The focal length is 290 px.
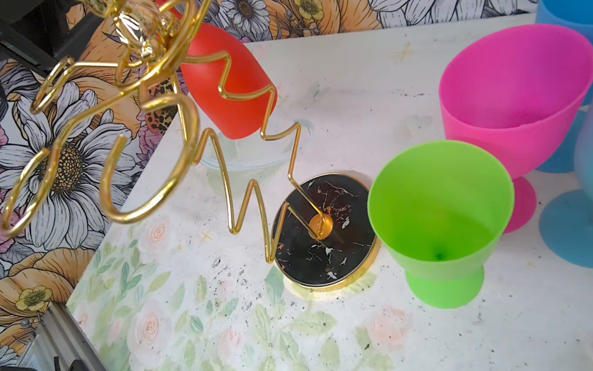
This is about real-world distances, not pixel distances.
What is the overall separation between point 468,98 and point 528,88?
0.141 ft

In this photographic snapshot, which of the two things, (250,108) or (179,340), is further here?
(179,340)

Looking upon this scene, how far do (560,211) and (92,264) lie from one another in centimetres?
81.6

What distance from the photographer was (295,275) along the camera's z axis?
0.371 m

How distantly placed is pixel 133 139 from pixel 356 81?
56.0 centimetres

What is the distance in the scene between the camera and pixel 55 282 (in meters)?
0.642

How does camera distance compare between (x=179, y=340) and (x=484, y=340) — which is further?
(x=179, y=340)

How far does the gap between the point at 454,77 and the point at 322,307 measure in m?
0.263

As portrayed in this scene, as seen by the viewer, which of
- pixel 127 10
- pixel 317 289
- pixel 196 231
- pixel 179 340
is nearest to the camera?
pixel 127 10

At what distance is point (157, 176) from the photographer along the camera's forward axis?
668 mm

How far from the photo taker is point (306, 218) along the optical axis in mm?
407

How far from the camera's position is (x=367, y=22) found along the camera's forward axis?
583 mm

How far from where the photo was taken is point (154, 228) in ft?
1.930

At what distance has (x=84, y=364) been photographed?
0.494 metres

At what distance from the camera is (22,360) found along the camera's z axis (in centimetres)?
59.1

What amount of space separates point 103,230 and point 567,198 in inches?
34.10

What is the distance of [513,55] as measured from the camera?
0.239 m

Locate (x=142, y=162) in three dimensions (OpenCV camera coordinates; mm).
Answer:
(-408, -52, 769)

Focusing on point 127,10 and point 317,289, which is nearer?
point 127,10

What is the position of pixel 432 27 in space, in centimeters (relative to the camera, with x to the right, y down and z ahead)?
(20.6, -22.2, 49.5)

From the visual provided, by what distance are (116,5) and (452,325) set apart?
1.177 ft

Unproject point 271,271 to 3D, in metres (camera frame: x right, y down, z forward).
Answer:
(-0.038, 0.119, 0.415)

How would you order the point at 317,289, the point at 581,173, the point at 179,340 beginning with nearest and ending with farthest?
the point at 581,173 → the point at 317,289 → the point at 179,340
